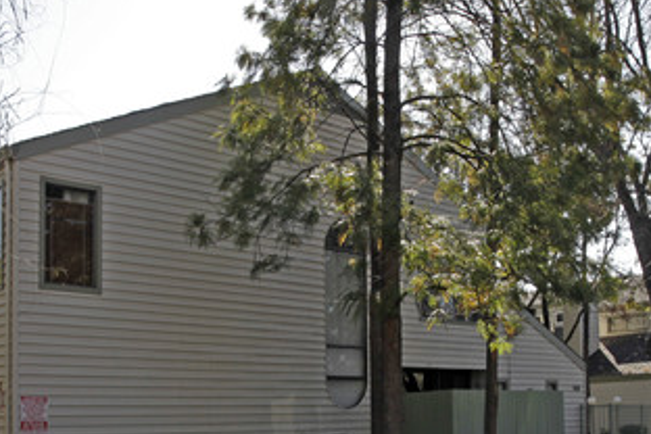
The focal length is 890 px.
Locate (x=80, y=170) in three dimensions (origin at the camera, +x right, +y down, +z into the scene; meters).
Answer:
(-3.72, -0.71, 13.46)

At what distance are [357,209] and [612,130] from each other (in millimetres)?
3748

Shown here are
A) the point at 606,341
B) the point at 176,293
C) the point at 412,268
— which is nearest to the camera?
the point at 412,268

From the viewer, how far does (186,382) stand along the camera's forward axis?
14.1 meters

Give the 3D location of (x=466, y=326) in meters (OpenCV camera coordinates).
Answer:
(3.03, 2.38, 19.42)

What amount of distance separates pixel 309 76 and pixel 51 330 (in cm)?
519

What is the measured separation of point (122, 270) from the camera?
539 inches

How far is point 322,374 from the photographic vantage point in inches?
638

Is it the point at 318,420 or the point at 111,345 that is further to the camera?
the point at 318,420

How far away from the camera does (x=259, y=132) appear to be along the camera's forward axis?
12985mm

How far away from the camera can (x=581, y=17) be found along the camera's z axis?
12699 mm

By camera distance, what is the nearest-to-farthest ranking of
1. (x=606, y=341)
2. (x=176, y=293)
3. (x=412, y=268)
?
(x=412, y=268) < (x=176, y=293) < (x=606, y=341)

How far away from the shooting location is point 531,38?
1256cm

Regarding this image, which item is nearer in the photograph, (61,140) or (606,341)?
(61,140)

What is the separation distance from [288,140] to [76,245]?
3557mm

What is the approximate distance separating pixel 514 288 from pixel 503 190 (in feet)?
4.45

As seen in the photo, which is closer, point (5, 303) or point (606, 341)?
point (5, 303)

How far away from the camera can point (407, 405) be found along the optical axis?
17.1 meters

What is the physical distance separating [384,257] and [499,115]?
2.69 meters

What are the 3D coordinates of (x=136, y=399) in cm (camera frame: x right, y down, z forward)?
(-291, 281, 1344)

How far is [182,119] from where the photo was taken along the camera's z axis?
49.1 feet

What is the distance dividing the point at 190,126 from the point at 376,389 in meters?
5.41

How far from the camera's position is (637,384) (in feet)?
114
